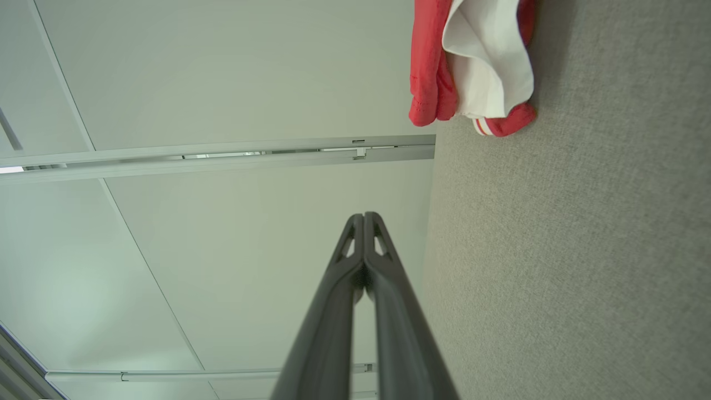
Camera distance of the point at (151, 366)? Tell me briefly.
Depth: 104 cm.
For the point at (191, 274) and the point at (551, 74), which is farther from the camera? Answer in a sentence.
The point at (191, 274) is farther.
Checking: how far is the point at (566, 168) from my camera right now? Answer in a sentence.
I'd estimate 15 cm.
I'd like the distance from the camera to the point at (309, 184). Answer in a sentence.
The camera is 78 cm from the point at (309, 184).
